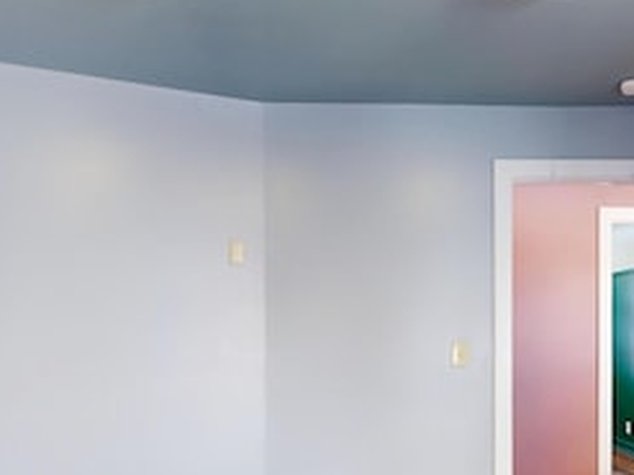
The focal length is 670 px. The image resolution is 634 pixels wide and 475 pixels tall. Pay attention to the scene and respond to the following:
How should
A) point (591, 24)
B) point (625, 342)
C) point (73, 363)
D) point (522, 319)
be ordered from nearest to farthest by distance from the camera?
point (591, 24) → point (73, 363) → point (522, 319) → point (625, 342)

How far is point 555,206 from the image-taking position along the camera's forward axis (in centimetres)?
463

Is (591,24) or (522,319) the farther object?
(522,319)

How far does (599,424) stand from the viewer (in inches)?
173

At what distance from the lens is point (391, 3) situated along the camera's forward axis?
229 cm

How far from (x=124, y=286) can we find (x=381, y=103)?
57.8 inches

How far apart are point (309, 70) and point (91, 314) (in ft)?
4.52

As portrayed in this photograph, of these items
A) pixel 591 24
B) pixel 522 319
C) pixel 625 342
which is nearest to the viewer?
pixel 591 24

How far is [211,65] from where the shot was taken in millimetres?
2856

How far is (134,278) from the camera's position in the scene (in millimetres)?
2980

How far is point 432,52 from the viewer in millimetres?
2675

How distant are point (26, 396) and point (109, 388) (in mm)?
316

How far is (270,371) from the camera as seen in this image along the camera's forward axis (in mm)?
3161

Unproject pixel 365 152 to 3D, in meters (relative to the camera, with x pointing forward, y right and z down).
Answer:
(3.29, 0.25, -0.39)

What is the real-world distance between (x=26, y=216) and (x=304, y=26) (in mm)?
1371

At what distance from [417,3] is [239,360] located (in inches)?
67.8

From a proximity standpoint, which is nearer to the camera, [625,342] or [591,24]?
[591,24]

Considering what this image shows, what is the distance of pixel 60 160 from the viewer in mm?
2941

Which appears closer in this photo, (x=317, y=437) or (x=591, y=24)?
(x=591, y=24)

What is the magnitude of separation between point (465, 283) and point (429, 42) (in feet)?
3.84

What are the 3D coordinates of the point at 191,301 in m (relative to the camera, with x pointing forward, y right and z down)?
(3.07, -0.56, 0.31)

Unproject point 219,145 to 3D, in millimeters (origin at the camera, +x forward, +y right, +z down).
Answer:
(3216, -439, -408)

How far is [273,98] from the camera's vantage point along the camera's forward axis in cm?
326
